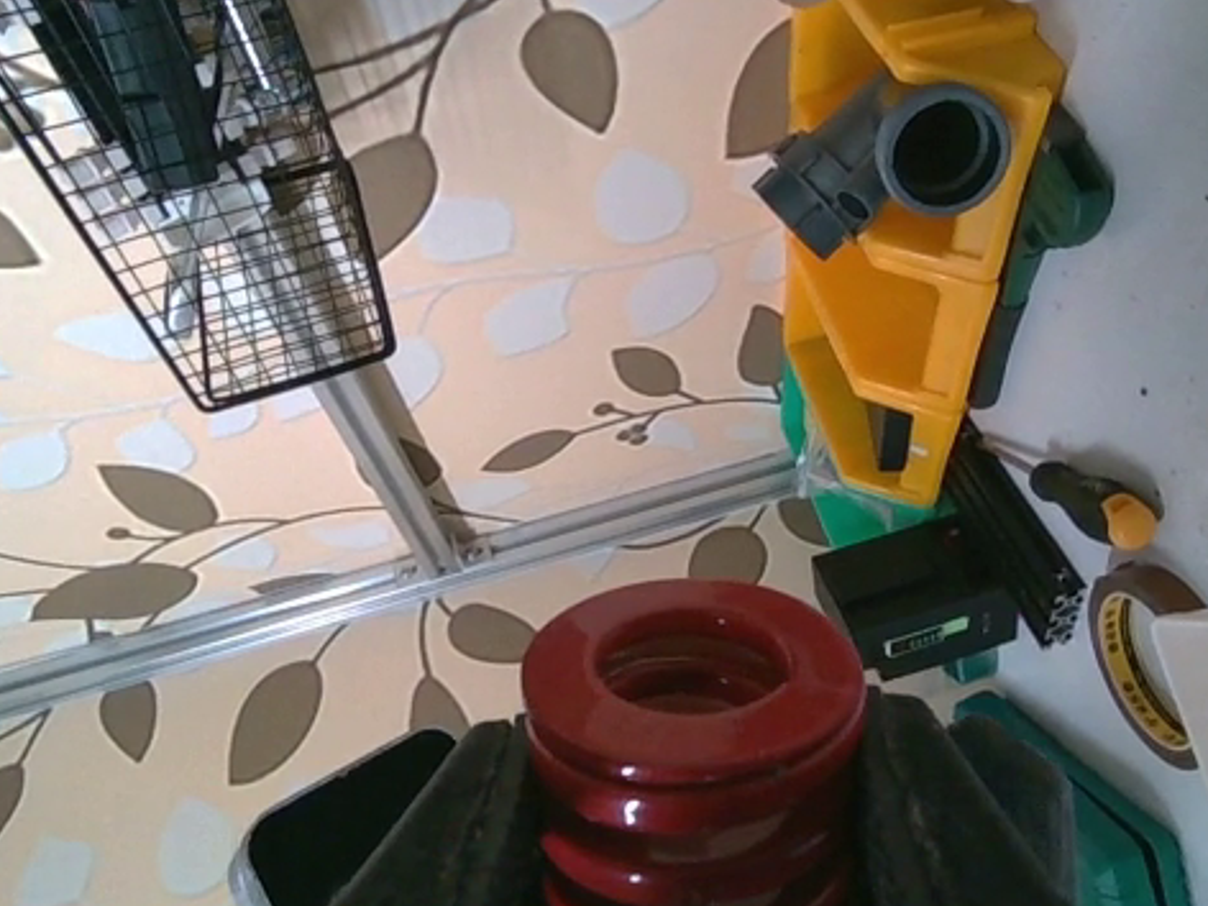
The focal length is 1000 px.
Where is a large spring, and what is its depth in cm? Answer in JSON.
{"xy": [710, 738], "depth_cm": 8.1}
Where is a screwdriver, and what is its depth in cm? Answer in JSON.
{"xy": [1106, 513], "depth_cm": 47.9}
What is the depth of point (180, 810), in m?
0.841
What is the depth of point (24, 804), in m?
0.859
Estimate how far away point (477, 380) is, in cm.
75.5
